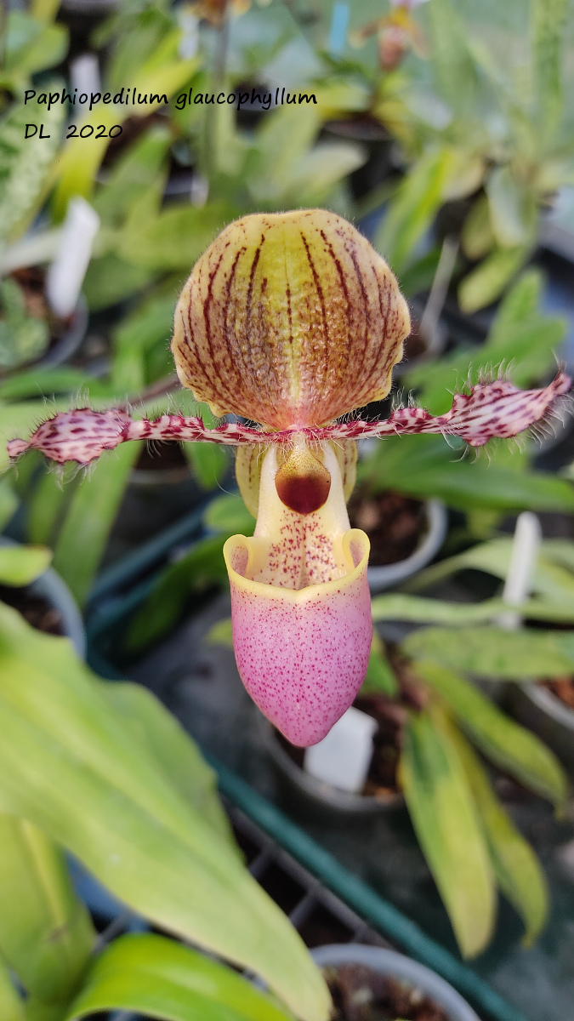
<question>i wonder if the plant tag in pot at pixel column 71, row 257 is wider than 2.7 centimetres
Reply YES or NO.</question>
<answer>NO</answer>
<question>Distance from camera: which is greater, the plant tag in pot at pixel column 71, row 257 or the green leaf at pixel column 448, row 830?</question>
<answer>the plant tag in pot</answer>
